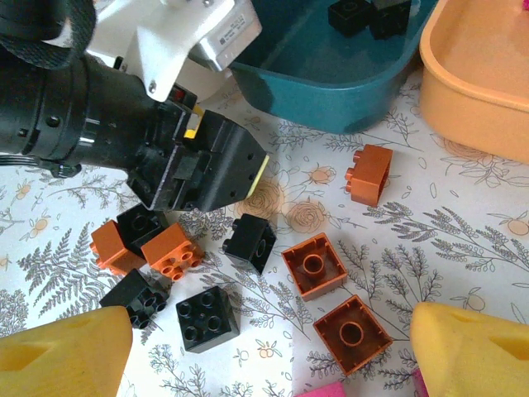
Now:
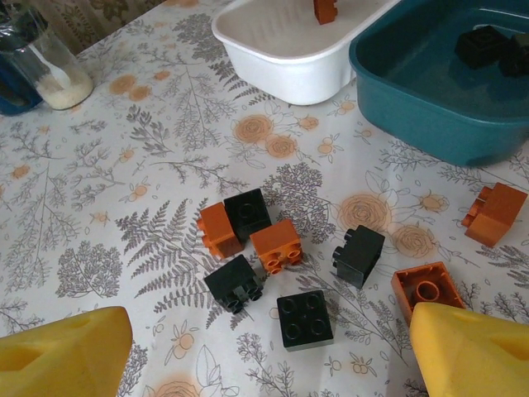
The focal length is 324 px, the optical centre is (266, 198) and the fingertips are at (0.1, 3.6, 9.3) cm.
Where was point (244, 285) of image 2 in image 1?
[140, 298]
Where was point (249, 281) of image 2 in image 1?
[144, 293]
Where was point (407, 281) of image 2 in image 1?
[299, 258]
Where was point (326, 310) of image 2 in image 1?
[228, 304]
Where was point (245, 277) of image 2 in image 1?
[140, 290]
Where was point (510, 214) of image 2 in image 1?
[379, 173]
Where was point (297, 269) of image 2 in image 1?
[200, 269]
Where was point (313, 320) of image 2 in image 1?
[209, 318]
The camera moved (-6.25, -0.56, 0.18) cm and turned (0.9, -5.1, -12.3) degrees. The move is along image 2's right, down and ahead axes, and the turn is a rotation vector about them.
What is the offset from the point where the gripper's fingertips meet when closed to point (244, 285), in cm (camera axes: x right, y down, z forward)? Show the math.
Match in image 1: (140, 298)
Lens distortion: small
Corrected for the turn = (140, 298) rotated by (-0.9, 5.1, 12.3) degrees = (153, 275)
Disparity in x = 153 − 244 = -91 px
Pixels from centre = 153 − 266 = -113 px
Depth = (focal length × move right − pixels from centre × move ahead) ÷ disparity = (324 × (-6.25) − (-113) × 0.18) ÷ (-91) = (-2025 − (-20.34)) ÷ (-91) = -2004.66 ÷ (-91) = 22.0 cm
Right of the camera = (x − centre x) × depth ÷ focal length = (244 − 266) × 22.0 ÷ 324 = -1.5 cm
Down from the camera = (y − centre y) × depth ÷ focal length = (285 − 198) × 22.0 ÷ 324 = 5.9 cm
Offset = (right, down, depth) − fingertips = (-1.5, 5.9, 22.0) − (0.1, 3.6, 9.3) = (-1.6, 2.3, 12.7) cm
Between the fingers? no
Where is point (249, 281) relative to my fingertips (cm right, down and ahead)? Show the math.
Match in image 1: (144, 293)
Lens distortion: small
Corrected for the turn = (144, 293) rotated by (-0.9, 5.1, 12.3) degrees = (158, 271)
Disparity in x = 158 − 249 = -91 px
Pixels from centre = 158 − 266 = -108 px
Depth = (focal length × move right − pixels from centre × move ahead) ÷ disparity = (324 × (-6.25) − (-108) × 0.18) ÷ (-91) = (-2025 − (-19.44)) ÷ (-91) = -2005.56 ÷ (-91) = 22.0 cm
Right of the camera = (x − centre x) × depth ÷ focal length = (249 − 266) × 22.0 ÷ 324 = -1.2 cm
Down from the camera = (y − centre y) × depth ÷ focal length = (281 − 198) × 22.0 ÷ 324 = 5.6 cm
Offset = (right, down, depth) − fingertips = (-1.2, 5.6, 22.0) − (0.1, 3.6, 9.3) = (-1.3, 2.0, 12.7) cm
Between the fingers? no
